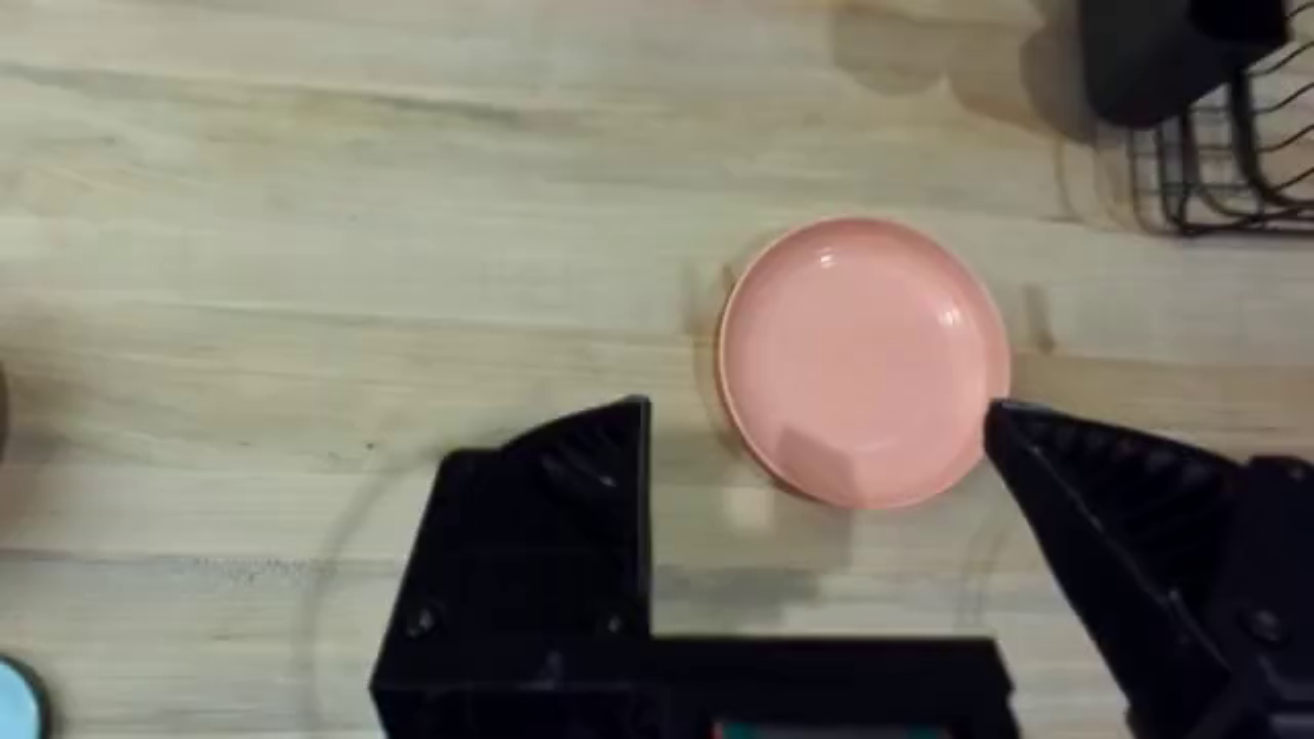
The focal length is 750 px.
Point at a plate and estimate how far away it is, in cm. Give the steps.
Pixel: (859, 341)
Edge pixels: (808, 494), (913, 231)
Size in the image = √((913 - 808)² + (494 - 231)²) = 283 px
Real size ≈ 17.5 cm
Depth = focal length × real size / size in the image = 750 × 17.5 / 283 = 46.4 cm
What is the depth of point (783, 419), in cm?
44.9
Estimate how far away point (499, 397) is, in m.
0.434
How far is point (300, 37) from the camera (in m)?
0.457
